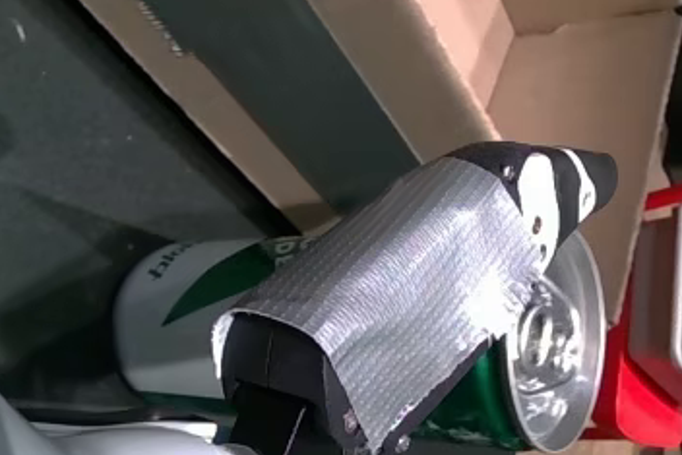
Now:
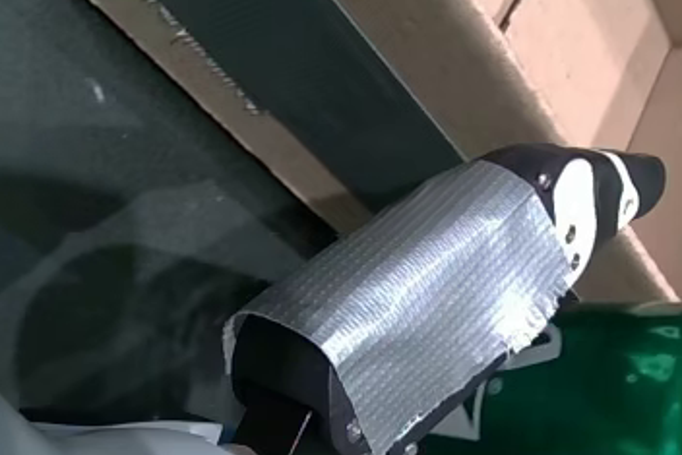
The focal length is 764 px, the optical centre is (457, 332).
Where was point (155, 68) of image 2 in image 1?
[81, 12]
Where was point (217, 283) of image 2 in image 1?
[137, 209]
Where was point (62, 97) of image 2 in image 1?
out of view
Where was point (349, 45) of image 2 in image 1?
out of view
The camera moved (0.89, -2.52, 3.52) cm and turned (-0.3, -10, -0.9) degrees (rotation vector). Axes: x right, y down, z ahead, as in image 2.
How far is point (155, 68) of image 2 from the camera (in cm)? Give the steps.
Match in image 1: (81, 12)
Lens distortion: small
Without the rotation = (81, 12) rotated by (0.3, 10, 0.9) degrees = (239, 24)
Parallax in x = 239 - 155 = 84 px
Pixels from centre = 239 - 457 = -218 px
Depth = (focal length * move right - pixels from centre * move ahead) / parallax = (764 * 0.89 - (-218) * 3.52) / 84 = (679.96 - (-767.36)) / 84 = 1447.32 / 84 = 17.2 cm
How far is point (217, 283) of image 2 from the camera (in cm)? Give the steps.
Match in image 1: (137, 209)
Lens distortion: small
Without the rotation = (137, 209) rotated by (0.3, 10, 0.9) degrees = (286, 208)
Parallax in y = 208 - 283 = -75 px
Pixels from centre = 208 - 332 = -124 px
Depth = (focal length * move down - pixels from centre * move ahead) / parallax = (764 * (-2.52) - (-124) * 3.52) / (-75) = (-1925.28 - (-436.48)) / (-75) = -1488.8 / (-75) = 19.9 cm
